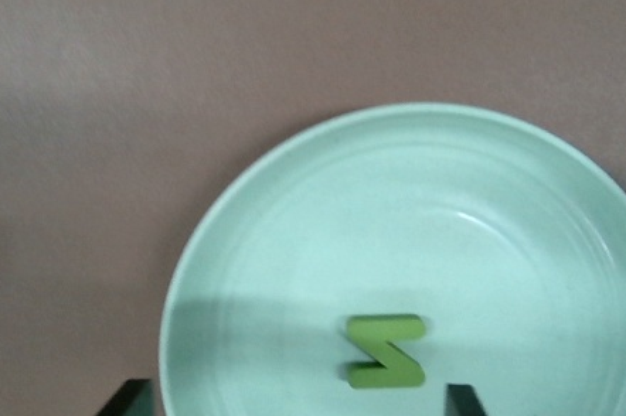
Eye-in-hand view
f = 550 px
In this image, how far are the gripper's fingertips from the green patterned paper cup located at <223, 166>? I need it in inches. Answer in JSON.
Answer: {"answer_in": null}
